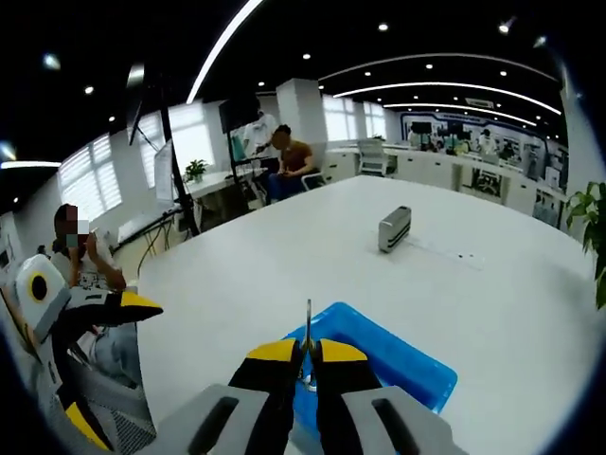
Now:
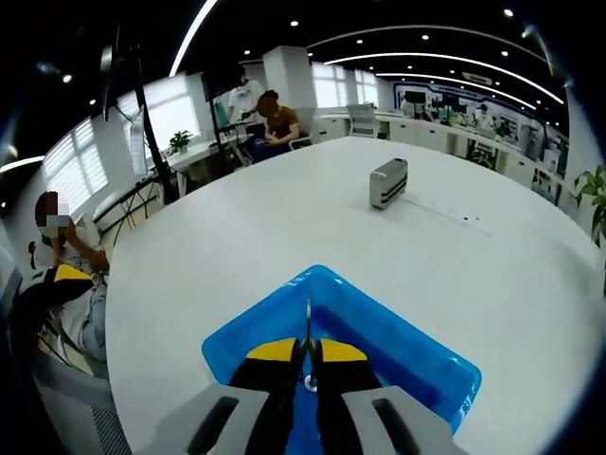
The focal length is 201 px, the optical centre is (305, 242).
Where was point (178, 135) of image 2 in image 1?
[194, 163]
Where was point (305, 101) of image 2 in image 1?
[316, 135]
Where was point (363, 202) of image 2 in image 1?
[371, 246]
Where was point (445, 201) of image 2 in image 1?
[444, 241]
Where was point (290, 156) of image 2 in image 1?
[304, 198]
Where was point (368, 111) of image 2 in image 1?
[377, 145]
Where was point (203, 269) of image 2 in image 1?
[237, 301]
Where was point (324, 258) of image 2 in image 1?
[340, 295]
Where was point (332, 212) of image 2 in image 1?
[347, 256]
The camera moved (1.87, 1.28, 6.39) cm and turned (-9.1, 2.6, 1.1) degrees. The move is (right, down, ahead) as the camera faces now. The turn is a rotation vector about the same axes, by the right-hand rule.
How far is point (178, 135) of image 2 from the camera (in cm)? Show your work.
Match in image 1: (194, 163)
Lens distortion: too large to triangulate
Depth by eye ≈ 212.2 cm
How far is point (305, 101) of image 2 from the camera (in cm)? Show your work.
Match in image 1: (316, 135)
Lens distortion: too large to triangulate
Depth by eye ≈ 322.0 cm
